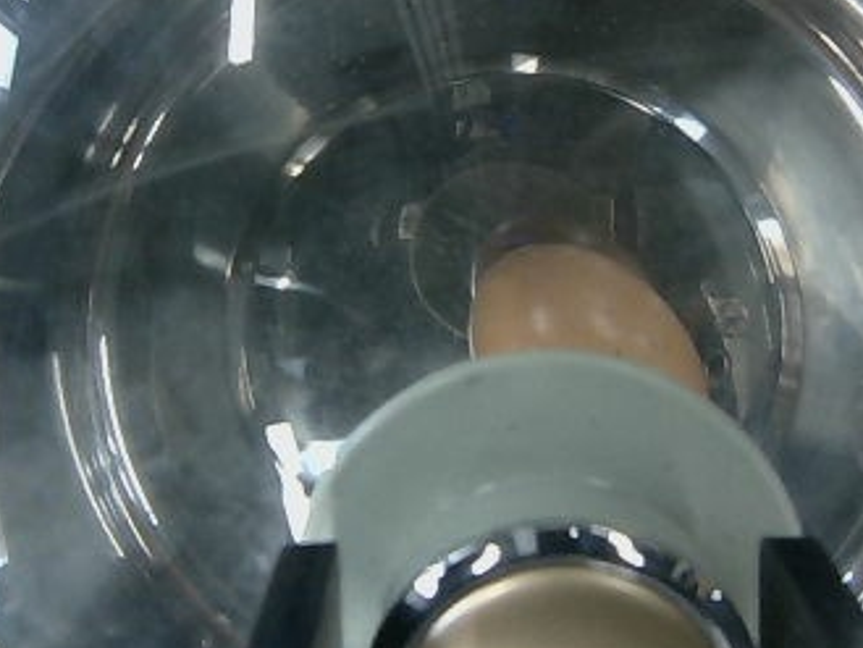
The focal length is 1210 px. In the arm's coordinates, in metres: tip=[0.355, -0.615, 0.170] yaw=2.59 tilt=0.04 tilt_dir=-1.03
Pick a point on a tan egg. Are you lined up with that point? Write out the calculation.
Tan egg: at (544, 295)
Where the gripper would land: (546, 604)
Gap right in the picture ≈ 0.004 m
Gap up in the picture ≈ 0.020 m
Picture right, in the arm's axes = (cos(yaw), sin(yaw)) = (cos(2.59), sin(2.59)) = (-0.852, 0.524)
Picture up, in the arm's axes = (-sin(yaw), cos(yaw)) = (-0.524, -0.852)
Move = gap right × picture right + gap up × picture up = 0.004 × (-0.852, 0.524) + 0.020 × (-0.524, -0.852) = (-0.014, -0.015) m
New position = tip + move = (0.355, -0.615) + (-0.014, -0.015) = (0.341, -0.630) m
Distance to move = √((-0.014)² + (-0.015)²) = 0.021 m
Lined up (within 0.02 m)? 0.021 ≥ 0.02, so no
